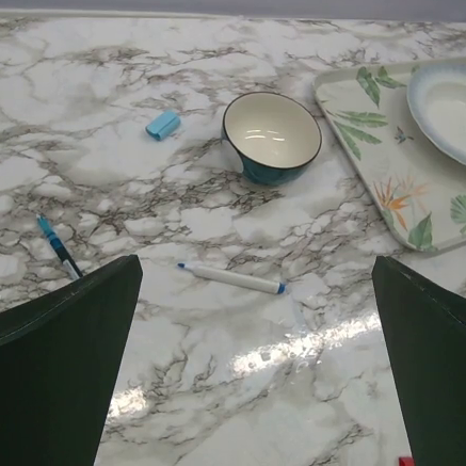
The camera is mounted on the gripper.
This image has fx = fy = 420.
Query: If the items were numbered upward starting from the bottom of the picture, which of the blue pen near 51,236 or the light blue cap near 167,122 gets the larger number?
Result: The light blue cap.
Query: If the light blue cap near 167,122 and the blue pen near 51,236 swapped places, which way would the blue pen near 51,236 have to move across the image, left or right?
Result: Right.
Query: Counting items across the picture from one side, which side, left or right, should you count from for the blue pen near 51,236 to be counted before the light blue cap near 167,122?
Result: Left.
